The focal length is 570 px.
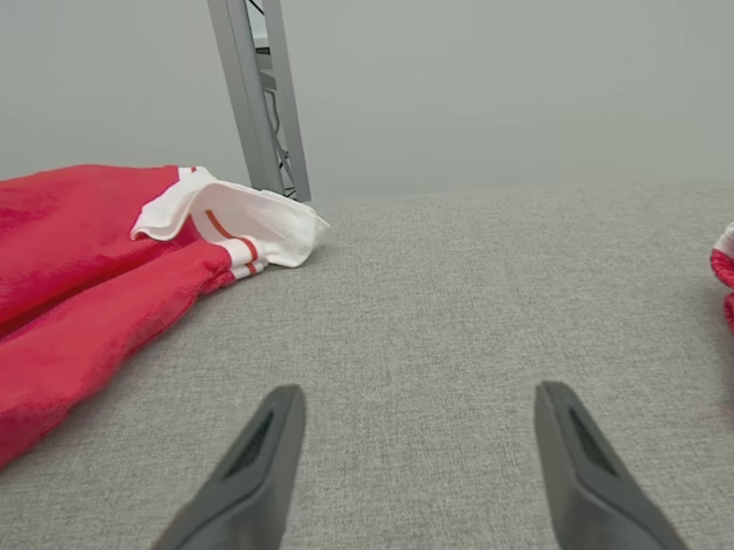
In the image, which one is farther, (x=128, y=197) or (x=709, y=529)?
(x=128, y=197)

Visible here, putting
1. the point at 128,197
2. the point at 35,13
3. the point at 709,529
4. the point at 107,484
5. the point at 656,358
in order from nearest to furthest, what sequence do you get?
the point at 709,529 → the point at 107,484 → the point at 656,358 → the point at 128,197 → the point at 35,13

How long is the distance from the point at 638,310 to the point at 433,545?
15.3 centimetres

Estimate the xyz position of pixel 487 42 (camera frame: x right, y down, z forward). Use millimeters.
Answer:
(126, -243, 595)

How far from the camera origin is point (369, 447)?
0.633 ft

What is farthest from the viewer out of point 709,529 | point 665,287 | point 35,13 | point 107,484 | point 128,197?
point 35,13

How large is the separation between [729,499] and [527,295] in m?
0.12

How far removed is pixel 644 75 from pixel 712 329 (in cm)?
46.6

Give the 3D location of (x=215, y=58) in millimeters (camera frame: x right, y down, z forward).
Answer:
(-156, -223, 606)

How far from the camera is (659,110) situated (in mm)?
624

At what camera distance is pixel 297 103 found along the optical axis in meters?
0.64

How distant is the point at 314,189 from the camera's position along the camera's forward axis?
0.68m

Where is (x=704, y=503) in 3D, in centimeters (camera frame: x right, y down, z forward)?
(10.5, 7.1, 16.5)

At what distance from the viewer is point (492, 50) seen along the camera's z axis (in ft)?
1.97

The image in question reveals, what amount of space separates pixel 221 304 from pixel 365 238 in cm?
9.5

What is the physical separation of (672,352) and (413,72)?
0.47m

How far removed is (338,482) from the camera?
18.2 cm

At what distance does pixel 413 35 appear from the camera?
595mm

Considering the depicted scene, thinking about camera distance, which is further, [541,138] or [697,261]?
[541,138]

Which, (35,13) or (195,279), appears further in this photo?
(35,13)

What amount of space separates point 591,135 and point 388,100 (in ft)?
0.78

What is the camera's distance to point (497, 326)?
24.6cm

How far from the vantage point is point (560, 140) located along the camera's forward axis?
647 millimetres
